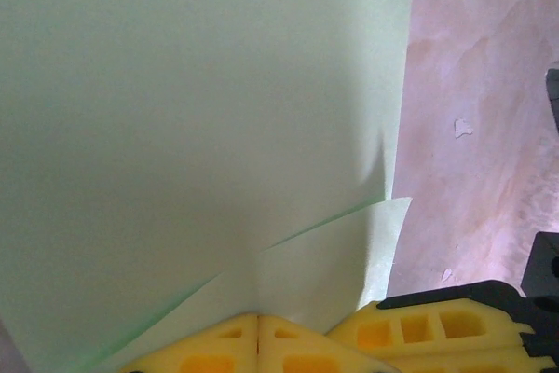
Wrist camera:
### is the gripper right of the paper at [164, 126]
Yes

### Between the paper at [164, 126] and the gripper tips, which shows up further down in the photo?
The gripper tips

